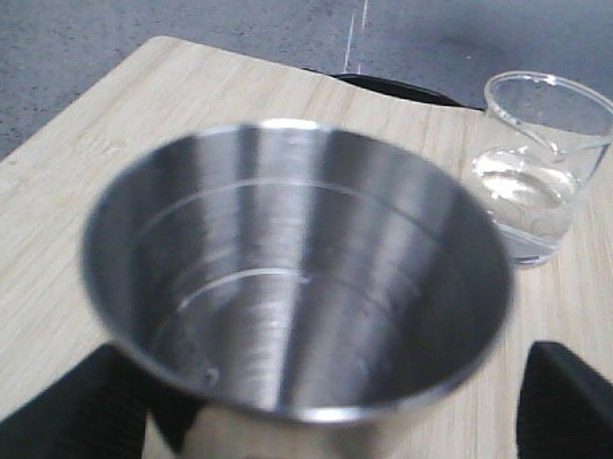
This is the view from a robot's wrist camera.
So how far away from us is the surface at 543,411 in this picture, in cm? It's roughly 10.2 cm from the lens.
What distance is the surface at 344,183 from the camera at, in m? The camera is 0.095 m from the surface at 344,183.
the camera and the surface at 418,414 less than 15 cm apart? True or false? True.
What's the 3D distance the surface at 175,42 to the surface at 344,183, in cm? That's roughly 29.8 cm.
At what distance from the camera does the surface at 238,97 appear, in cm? It's about 33.0 cm away.
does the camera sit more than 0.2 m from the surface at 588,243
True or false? True.
